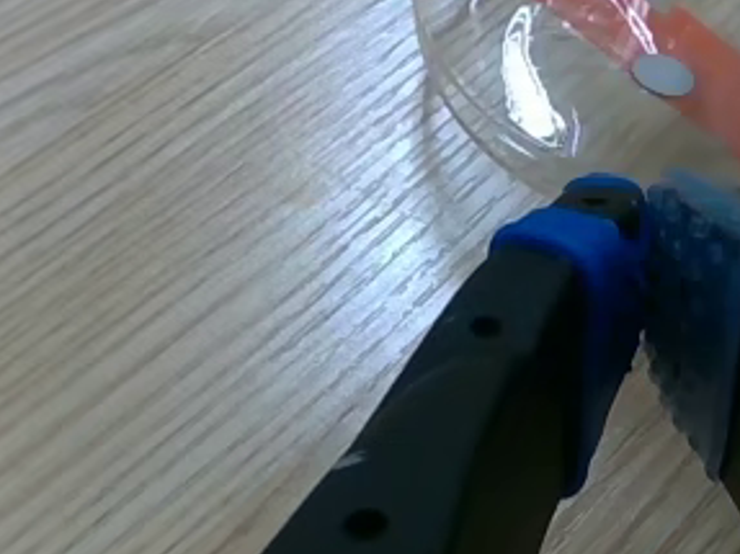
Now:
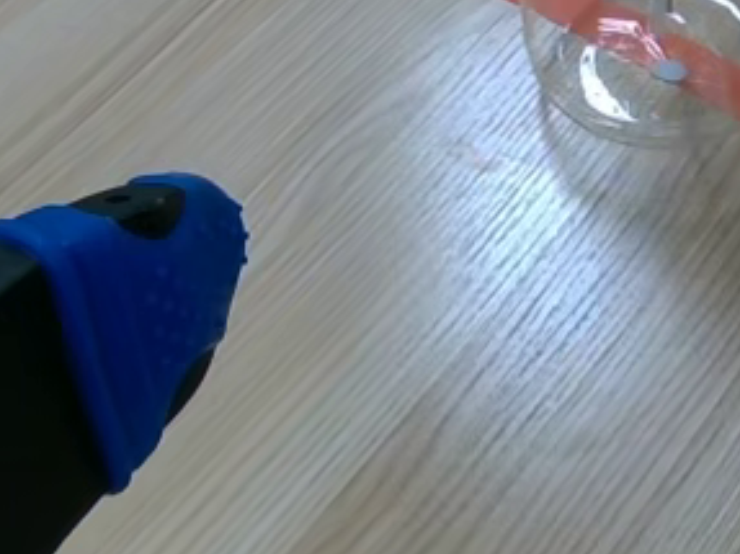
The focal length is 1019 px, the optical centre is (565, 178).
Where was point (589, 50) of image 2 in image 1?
[525, 11]
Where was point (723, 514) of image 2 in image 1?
out of view
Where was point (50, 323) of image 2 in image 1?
on the gripper
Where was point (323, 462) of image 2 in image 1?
out of view
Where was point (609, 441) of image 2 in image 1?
out of view
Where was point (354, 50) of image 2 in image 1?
out of view
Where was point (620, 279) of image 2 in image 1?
hidden
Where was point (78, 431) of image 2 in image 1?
on the gripper
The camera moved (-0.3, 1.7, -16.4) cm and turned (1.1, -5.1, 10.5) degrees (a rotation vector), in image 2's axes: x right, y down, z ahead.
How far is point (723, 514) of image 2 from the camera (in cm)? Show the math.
Same point in image 1: out of view, so can't triangulate
Depth by eye ≈ 27.8 cm
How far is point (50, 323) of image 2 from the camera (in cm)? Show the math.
Same point in image 1: it moves with the camera, so can't triangulate
Depth by eye ≈ 8.3 cm
